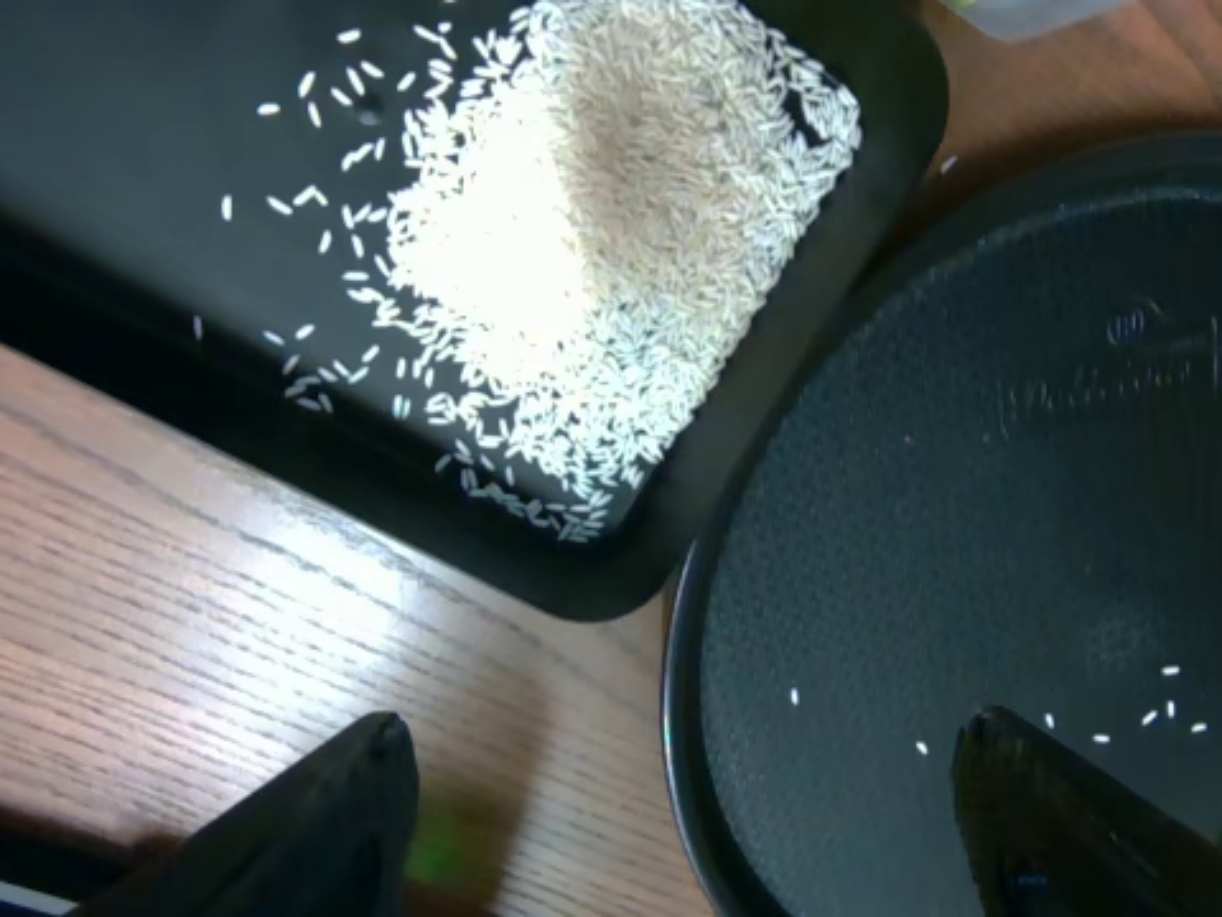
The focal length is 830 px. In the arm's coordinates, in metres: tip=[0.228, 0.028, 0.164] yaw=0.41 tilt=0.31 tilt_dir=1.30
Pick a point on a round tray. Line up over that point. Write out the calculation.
Round tray: at (1090, 485)
Spot straight below the gripper: (575, 452)
Error right in the picture ≈ 0.185 m
Error up in the picture ≈ -0.017 m
Picture right, in the arm's axes = (cos(yaw), sin(yaw)) = (cos(0.41), sin(0.41)) = (0.917, 0.399)
Picture up, in the arm's axes = (-sin(yaw), cos(yaw)) = (-0.399, 0.917)
Move = error right * picture right + error up * picture up = 0.185 * (0.917, 0.399) + (-0.017) * (-0.399, 0.917) = (0.176, 0.058) m
New position = tip + move = (0.228, 0.028) + (0.176, 0.058) = (0.404, 0.086) m
Distance to move = sqrt(0.176^2 + 0.058^2) = 0.185 m
Lined up to begin with (within 0.02 m)? 0.185 >= 0.02, so no
